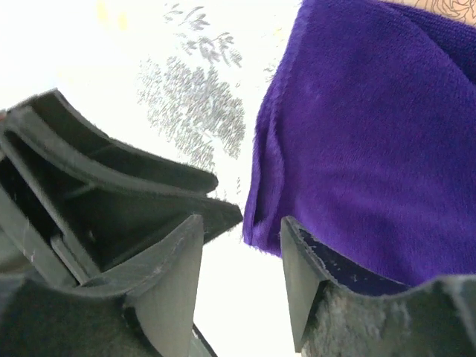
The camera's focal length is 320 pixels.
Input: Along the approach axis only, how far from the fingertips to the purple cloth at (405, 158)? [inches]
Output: Approximately 1.0 inches.
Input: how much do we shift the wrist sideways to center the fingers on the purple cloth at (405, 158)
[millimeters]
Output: Right by 78 millimeters.
